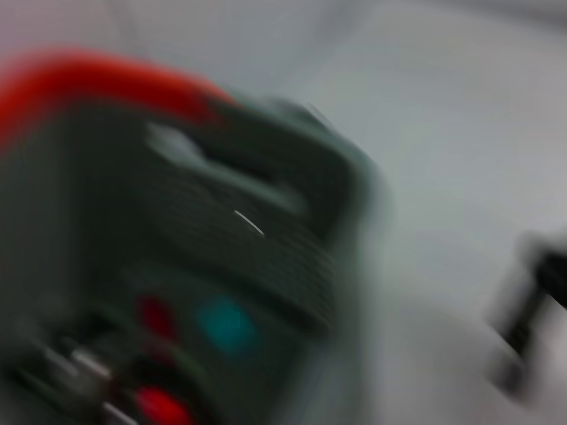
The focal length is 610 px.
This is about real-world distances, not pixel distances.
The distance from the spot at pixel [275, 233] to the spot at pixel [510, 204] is 23.9 centimeters.
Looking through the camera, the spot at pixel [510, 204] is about 53.4 centimeters away.
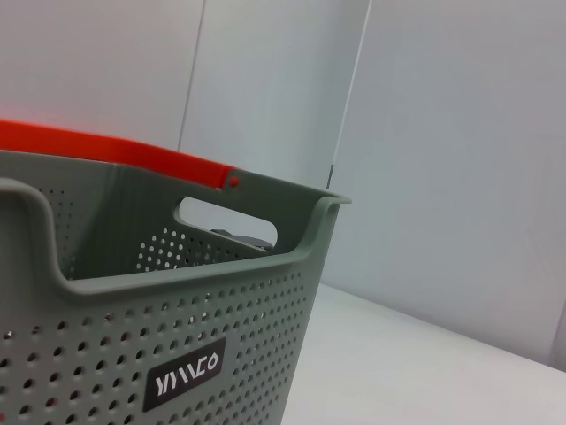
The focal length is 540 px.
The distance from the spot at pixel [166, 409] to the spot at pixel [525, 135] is 69.5 centimeters.
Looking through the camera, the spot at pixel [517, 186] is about 78.9 centimeters away.
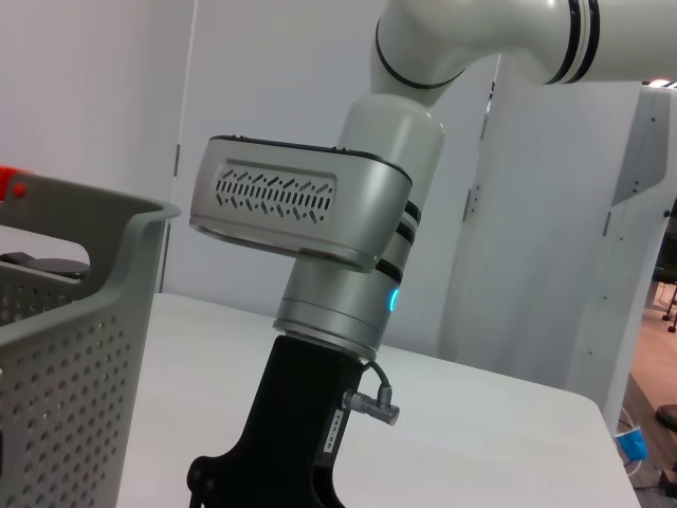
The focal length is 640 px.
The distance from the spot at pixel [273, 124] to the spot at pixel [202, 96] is 10.1 centimeters.
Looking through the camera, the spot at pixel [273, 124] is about 84.0 centimeters away.
